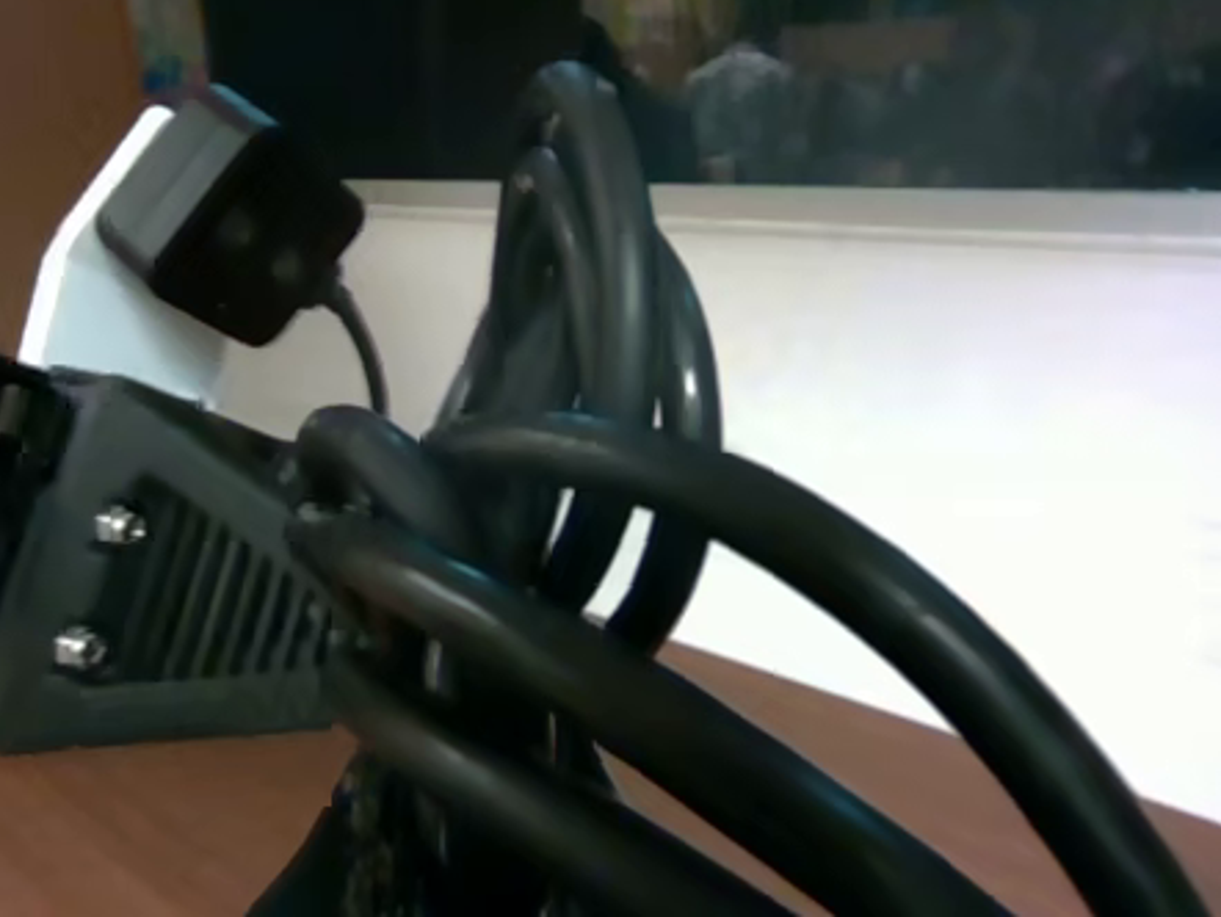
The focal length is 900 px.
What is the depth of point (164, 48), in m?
1.02
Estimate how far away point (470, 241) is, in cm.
80.7
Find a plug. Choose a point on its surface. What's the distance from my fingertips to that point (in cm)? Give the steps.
Where the fingertips would meet: at (499, 745), depth ≈ 9.5 cm
Plug: at (227, 216), depth ≈ 18.3 cm
Ahead = object depth - fingertip depth = 18.3 - 9.5 = 8.8 cm
Right of the fingertips ≈ -5.6 cm
Down from the fingertips ≈ -7.6 cm
Straight-line distance = √(ahead² + right² + down²) = √(8.8² + (-5.6)² + (-7.6)²) = 12.9 cm
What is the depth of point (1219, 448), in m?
0.52
